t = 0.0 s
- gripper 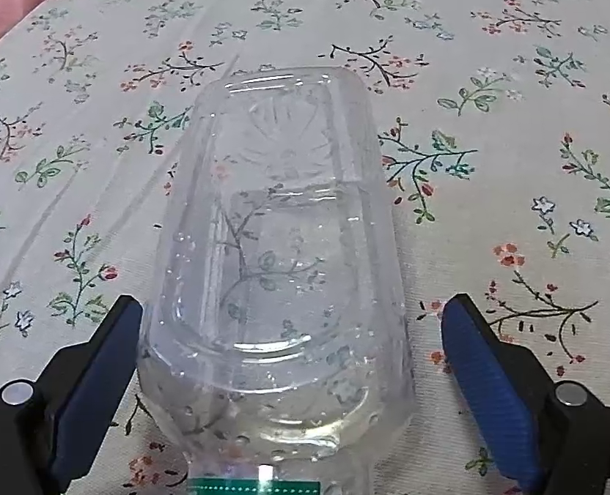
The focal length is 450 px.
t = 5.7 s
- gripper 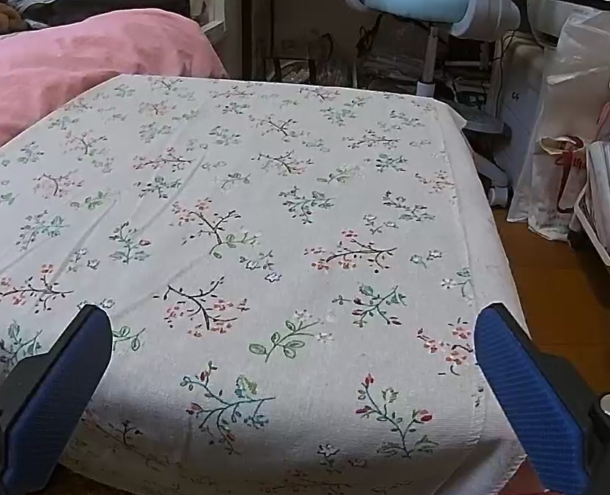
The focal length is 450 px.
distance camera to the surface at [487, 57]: 151.0 centimeters
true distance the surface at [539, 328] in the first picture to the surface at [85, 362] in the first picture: 13.2 centimeters
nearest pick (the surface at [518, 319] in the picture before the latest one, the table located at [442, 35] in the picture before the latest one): the surface at [518, 319] in the picture before the latest one
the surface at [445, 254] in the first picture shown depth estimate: 15.5 centimeters
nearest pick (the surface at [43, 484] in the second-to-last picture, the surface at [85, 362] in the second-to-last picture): the surface at [43, 484] in the second-to-last picture
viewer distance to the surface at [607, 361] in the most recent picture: 75.4 centimeters
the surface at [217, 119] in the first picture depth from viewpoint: 20.0 centimeters
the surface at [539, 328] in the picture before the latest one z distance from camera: 13.4 centimeters
